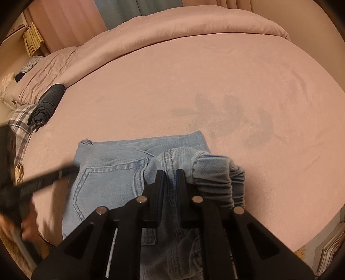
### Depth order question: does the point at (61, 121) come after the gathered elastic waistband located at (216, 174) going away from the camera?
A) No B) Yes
B

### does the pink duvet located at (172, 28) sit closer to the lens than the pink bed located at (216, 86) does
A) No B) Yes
A

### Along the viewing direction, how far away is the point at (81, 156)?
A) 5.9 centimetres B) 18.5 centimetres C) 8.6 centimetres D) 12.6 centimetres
B

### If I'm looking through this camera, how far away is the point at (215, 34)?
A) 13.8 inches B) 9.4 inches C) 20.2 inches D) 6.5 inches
A

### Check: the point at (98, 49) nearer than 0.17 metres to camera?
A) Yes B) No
B

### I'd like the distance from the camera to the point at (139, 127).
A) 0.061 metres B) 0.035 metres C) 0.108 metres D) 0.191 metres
D

